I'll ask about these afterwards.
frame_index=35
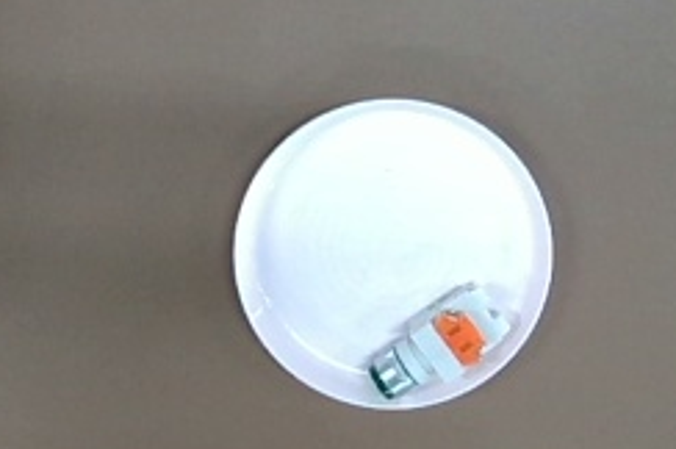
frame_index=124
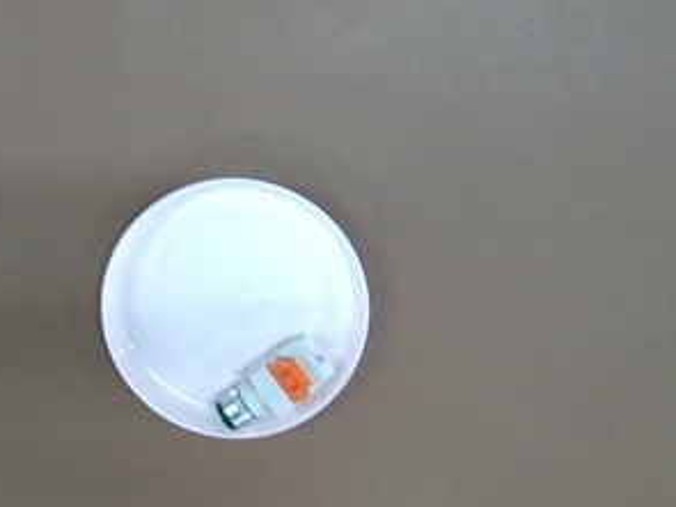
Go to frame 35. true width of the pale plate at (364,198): 18.6 centimetres.
